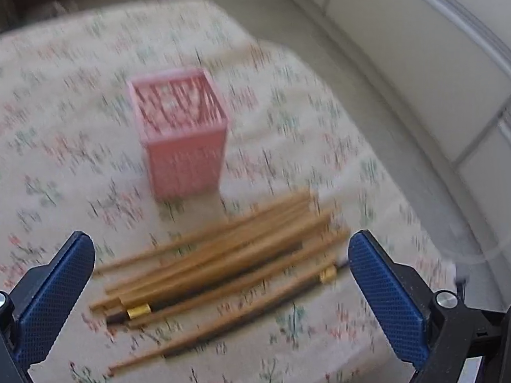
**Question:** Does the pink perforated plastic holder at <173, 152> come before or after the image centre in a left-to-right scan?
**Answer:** before

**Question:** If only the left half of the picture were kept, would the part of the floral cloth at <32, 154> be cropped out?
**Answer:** no

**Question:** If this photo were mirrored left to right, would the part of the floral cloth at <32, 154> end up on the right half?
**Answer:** yes

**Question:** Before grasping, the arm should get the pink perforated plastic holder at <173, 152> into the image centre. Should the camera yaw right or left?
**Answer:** left

